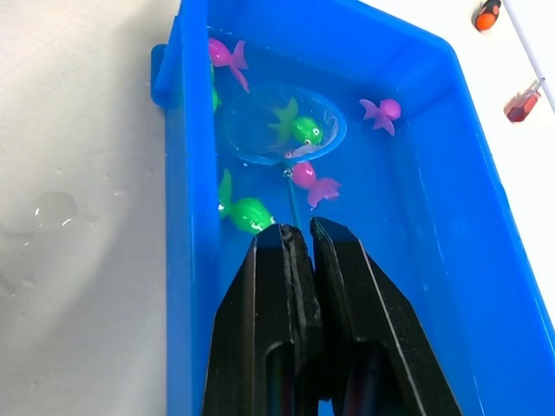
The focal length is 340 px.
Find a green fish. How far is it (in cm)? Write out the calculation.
Location: (303, 130)
Edges: (278, 109), (307, 144)
Span in the image = sqrt((307 - 278)^2 + (144 - 109)^2) = 45 px
Physical span ≈ 2.8 cm
Depth = focal length * physical span / span in the image = 340 * 2.8 / 45 = 21.2 cm
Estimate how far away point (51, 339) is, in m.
0.138
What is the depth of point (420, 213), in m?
0.248
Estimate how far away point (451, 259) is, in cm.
23.1
